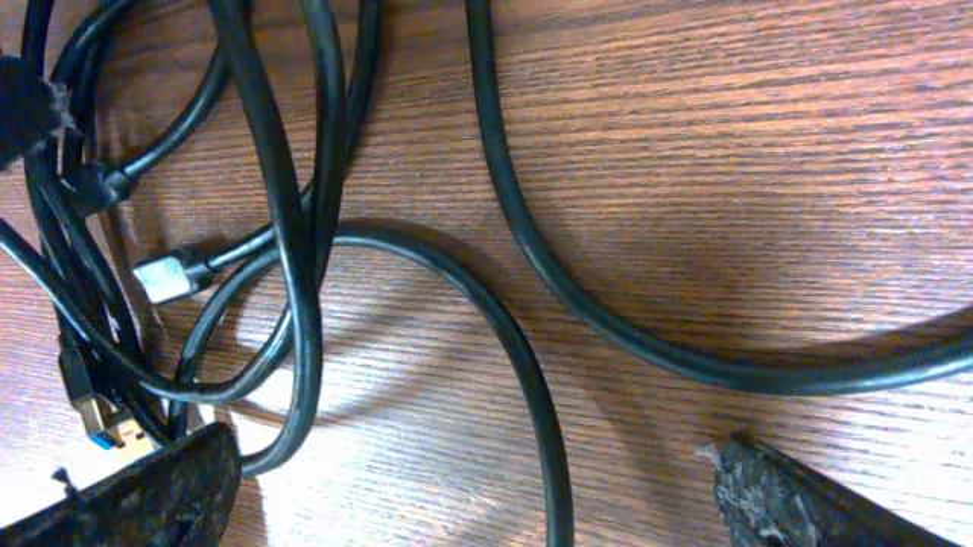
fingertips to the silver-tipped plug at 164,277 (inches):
4.8
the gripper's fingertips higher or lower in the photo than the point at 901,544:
higher
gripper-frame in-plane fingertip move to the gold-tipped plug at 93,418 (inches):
left 5.0, down 1.5
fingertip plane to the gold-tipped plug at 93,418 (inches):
2.1
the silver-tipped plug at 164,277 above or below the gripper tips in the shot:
above
